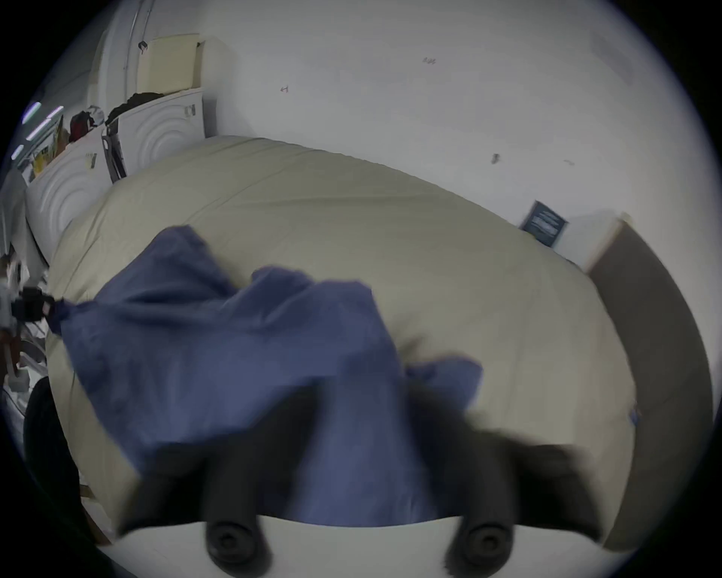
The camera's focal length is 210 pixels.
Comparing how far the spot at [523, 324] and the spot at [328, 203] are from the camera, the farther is the spot at [328, 203].
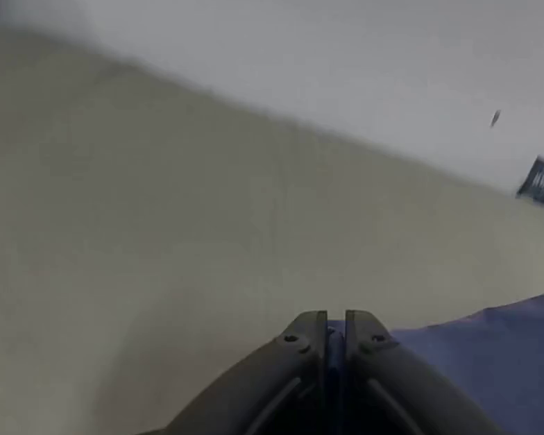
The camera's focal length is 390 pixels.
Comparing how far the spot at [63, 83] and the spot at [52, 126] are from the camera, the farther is the spot at [63, 83].
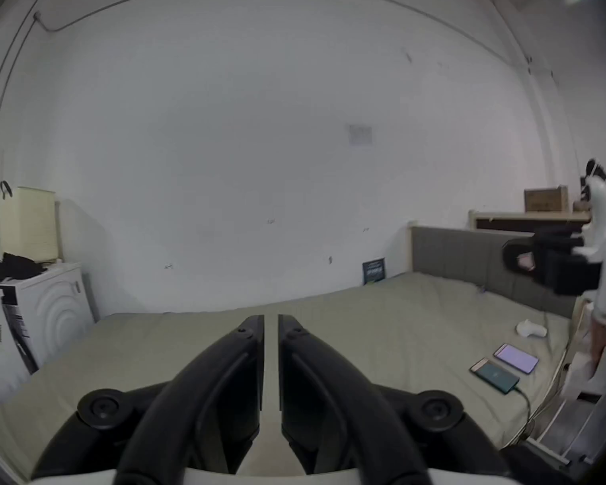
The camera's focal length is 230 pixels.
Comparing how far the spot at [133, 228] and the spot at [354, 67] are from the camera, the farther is the spot at [354, 67].
